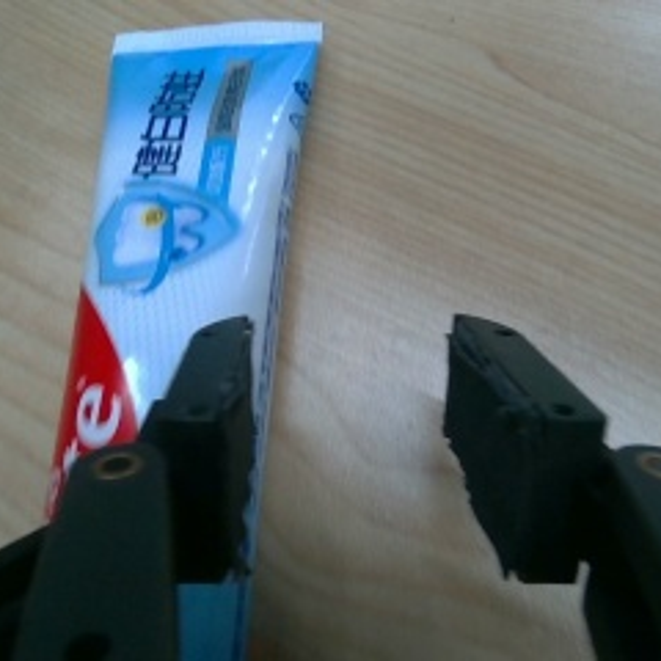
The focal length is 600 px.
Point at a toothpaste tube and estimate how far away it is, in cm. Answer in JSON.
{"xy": [213, 84], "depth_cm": 14.6}
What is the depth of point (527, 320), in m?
0.136
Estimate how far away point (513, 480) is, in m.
0.076
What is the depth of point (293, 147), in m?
0.143
